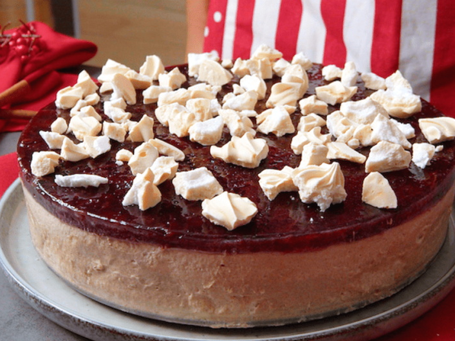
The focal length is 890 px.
From one end to the other, the meringue piece at <242, 151> is roughly 3.3 cm.
Judging from the image, the round cheesecake is about 21.8 cm long.
Measured end to end, the red jelly topping is approximately 21.9 cm.
The object referred to as the cake is roughly 23.5 cm long.
